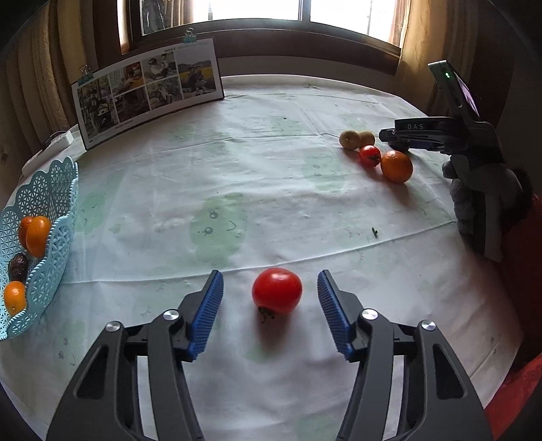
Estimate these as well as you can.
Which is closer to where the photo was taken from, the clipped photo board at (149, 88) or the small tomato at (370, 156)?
small tomato
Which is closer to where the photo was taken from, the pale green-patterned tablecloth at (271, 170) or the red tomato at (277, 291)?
red tomato
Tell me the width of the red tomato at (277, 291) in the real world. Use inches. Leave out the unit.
1.1
